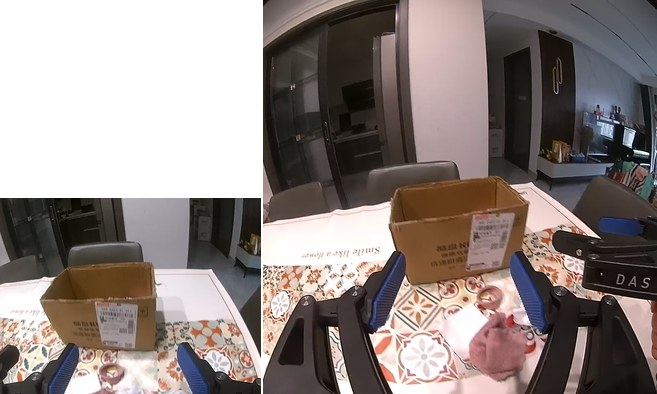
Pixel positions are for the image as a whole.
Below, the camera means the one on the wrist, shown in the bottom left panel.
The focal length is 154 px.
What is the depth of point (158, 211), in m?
1.138
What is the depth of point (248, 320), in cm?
38.5
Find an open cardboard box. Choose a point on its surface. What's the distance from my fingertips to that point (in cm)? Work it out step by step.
Where the fingertips would meet: pixel (128, 345), depth ≈ 12.9 cm
Open cardboard box: pixel (100, 315), depth ≈ 27.7 cm
Ahead = object depth − fingertip depth = 27.7 − 12.9 = 14.8 cm
Right of the fingertips ≈ -5.0 cm
Down from the fingertips ≈ -1.3 cm
Distance = √(ahead² + right² + down²) = √(14.8² + (-5.0)² + (-1.3)²) = 15.7 cm
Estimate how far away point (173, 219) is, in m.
1.161
